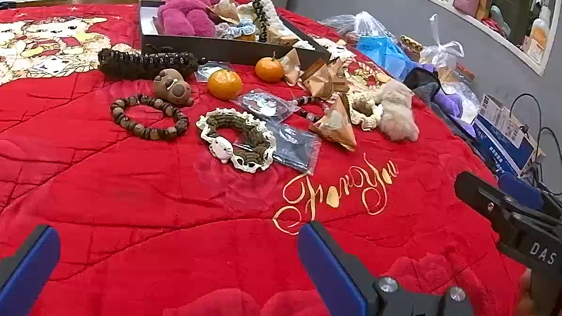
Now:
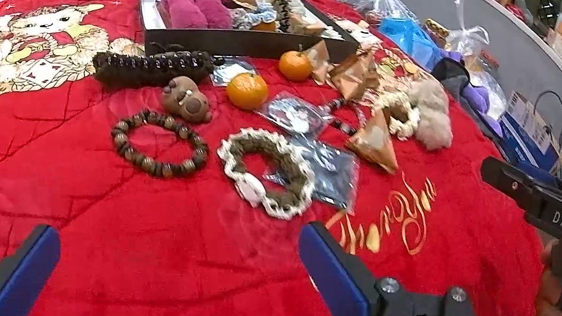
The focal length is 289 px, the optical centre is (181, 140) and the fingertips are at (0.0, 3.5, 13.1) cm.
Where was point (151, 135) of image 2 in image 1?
[142, 112]
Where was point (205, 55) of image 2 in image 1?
[191, 55]
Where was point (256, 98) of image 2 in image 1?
[231, 89]
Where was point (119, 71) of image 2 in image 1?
[120, 64]
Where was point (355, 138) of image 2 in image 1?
[318, 123]
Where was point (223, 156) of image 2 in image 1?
[200, 126]
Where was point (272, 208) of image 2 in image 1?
[238, 163]
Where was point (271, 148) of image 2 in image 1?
[241, 123]
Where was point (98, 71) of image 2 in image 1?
[102, 63]
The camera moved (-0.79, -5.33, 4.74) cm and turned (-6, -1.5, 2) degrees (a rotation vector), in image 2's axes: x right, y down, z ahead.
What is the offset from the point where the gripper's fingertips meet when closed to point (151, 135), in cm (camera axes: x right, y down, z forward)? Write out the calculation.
In image 1: (142, 112)
Lens distortion: small
With the camera's turn undone = (142, 112) rotated by (6, 1.5, -2) degrees = (148, 82)
Shift in y = 82 − 135 = -53 px
Pixels from centre = 82 − 140 = -58 px
Depth = (focal length × move down − pixels from centre × move ahead) ÷ shift = (289 × (-5.33) − (-58) × 4.74) ÷ (-53) = (-1540.37 − (-274.92)) ÷ (-53) = -1265.45 ÷ (-53) = 23.9 cm
Right of the camera = (x − centre x) × depth ÷ focal length = (151 − 181) × 23.9 ÷ 289 = -2.5 cm
Down from the camera = (y − centre y) × depth ÷ focal length = (135 − 140) × 23.9 ÷ 289 = -0.4 cm
From the fingertips = (right, down, depth) − fingertips = (-2.5, -0.4, 23.9) − (0.0, 3.5, 13.1) = (-2.5, -3.9, 10.8) cm
Between the fingers? no
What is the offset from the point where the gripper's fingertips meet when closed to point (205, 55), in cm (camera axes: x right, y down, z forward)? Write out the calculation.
In image 1: (191, 55)
Lens distortion: small
With the camera's turn undone = (191, 55) rotated by (6, 1.5, -2) degrees = (195, 20)
Shift in y = 20 − 55 = -35 px
Pixels from centre = 20 − 140 = -120 px
Depth = (focal length × move down − pixels from centre × move ahead) ÷ shift = (289 × (-5.33) − (-120) × 4.74) ÷ (-35) = (-1540.37 − (-568.8)) ÷ (-35) = -971.57 ÷ (-35) = 27.8 cm
Right of the camera ≈ 2.4 cm
Down from the camera ≈ -8.5 cm
From the fingertips = (right, down, depth) − fingertips = (2.4, -8.5, 27.8) − (0.0, 3.5, 13.1) = (2.4, -12.0, 14.7) cm
Between the fingers? no
